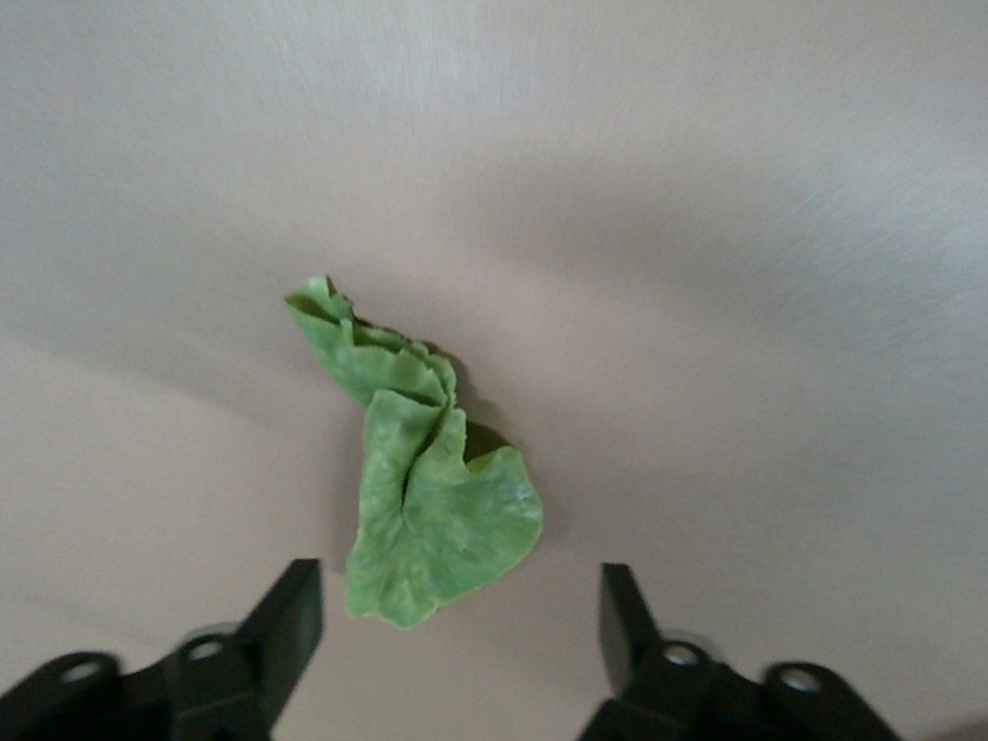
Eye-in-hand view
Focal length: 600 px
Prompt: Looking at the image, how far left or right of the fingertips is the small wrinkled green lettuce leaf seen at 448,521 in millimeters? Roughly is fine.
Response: About 9 millimeters to the left, I think.

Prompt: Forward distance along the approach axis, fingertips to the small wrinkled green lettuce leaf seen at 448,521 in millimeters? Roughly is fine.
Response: 67 millimeters more.

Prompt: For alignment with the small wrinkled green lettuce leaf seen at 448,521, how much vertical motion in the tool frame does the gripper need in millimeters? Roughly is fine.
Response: Move 1 millimeter up.

